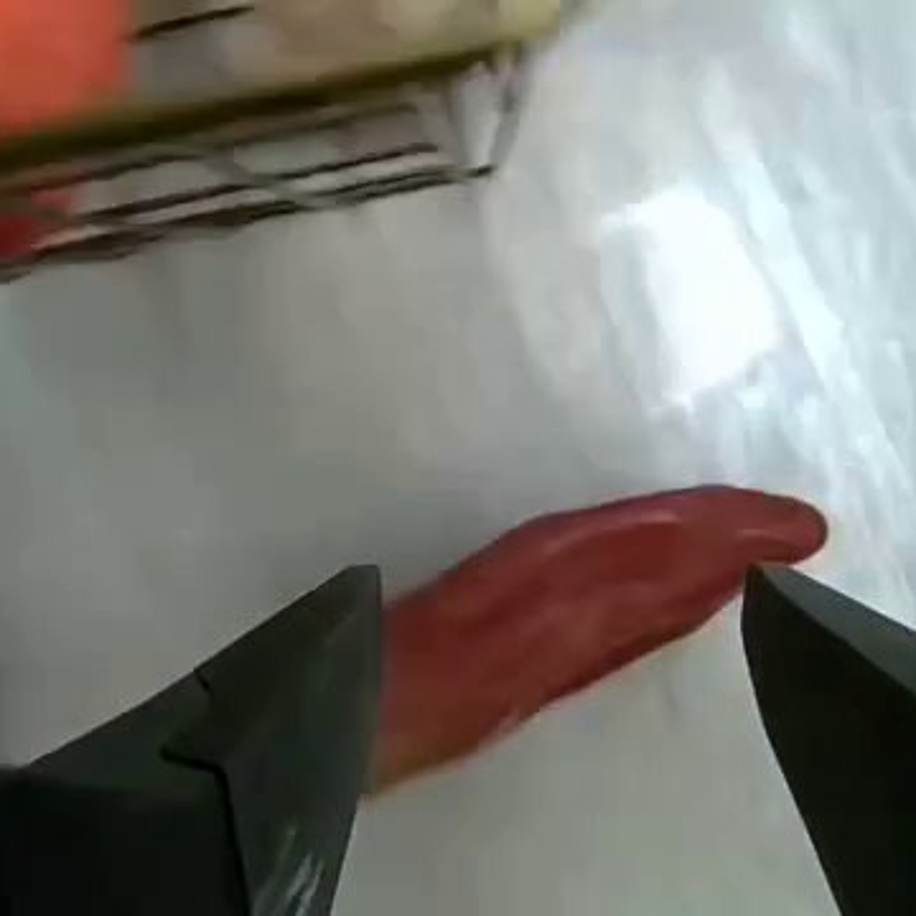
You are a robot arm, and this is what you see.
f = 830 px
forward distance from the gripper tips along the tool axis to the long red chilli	5.5 cm
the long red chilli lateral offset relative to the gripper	right 1.5 cm
